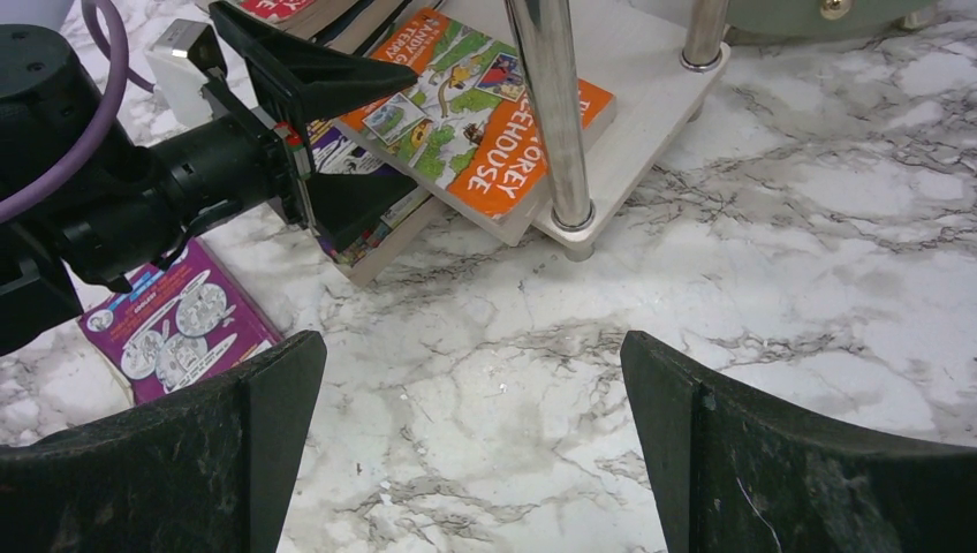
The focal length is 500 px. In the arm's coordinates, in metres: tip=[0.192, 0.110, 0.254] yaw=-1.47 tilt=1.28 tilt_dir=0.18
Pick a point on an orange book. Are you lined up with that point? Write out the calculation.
Orange book: pixel (449, 129)
Spot straight below the gripper: (562, 426)
Gap right in the picture ≈ -0.060 m
Gap up in the picture ≈ 0.204 m
Picture right, in the arm's axes = (cos(yaw), sin(yaw)) = (cos(-1.47), sin(-1.47)) = (0.101, -0.995)
Picture up, in the arm's axes = (-sin(yaw), cos(yaw)) = (0.995, 0.101)
Move = gap right · picture right + gap up · picture up = -0.060 · (0.101, -0.995) + 0.204 · (0.995, 0.101) = (0.197, 0.080) m
Goal = tip + move = (0.192, 0.110) + (0.197, 0.080) = (0.389, 0.190) m
Length of the move = √(0.197² + 0.080²) = 0.213 m
Lined up (within 0.02 m)? 0.213 ≥ 0.02, so no
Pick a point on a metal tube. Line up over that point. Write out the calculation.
Metal tube: pixel (554, 126)
Spot straight below the gripper: (562, 426)
Gap right in the picture ≈ 0.024 m
Gap up in the picture ≈ 0.127 m
Picture right, in the arm's axes = (cos(yaw), sin(yaw)) = (cos(-1.47), sin(-1.47)) = (0.101, -0.995)
Picture up, in the arm's axes = (-sin(yaw), cos(yaw)) = (0.995, 0.101)
Move = gap right · picture right + gap up · picture up = 0.024 · (0.101, -0.995) + 0.127 · (0.995, 0.101) = (0.129, -0.011) m
Goal = tip + move = (0.192, 0.110) + (0.129, -0.011) = (0.321, 0.099) m
Length of the move = √(0.129² + (-0.011)²) = 0.129 m
Lined up before moving (within 0.02 m)? 0.129 ≥ 0.02, so no
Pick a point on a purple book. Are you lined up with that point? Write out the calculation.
Purple book: pixel (174, 331)
Spot straight below the gripper: (562, 426)
Gap right in the picture ≈ -0.340 m
Gap up in the picture ≈ 0.090 m
Picture right, in the arm's axes = (cos(yaw), sin(yaw)) = (cos(-1.47), sin(-1.47)) = (0.101, -0.995)
Picture up, in the arm's axes = (-sin(yaw), cos(yaw)) = (0.995, 0.101)
Move = gap right · picture right + gap up · picture up = -0.340 · (0.101, -0.995) + 0.090 · (0.995, 0.101) = (0.055, 0.347) m
Goal = tip + move = (0.192, 0.110) + (0.055, 0.347) = (0.247, 0.457) m
Length of the move = √(0.055² + 0.347²) = 0.351 m
Lined up (within 0.02 m)? 0.351 ≥ 0.02, so no
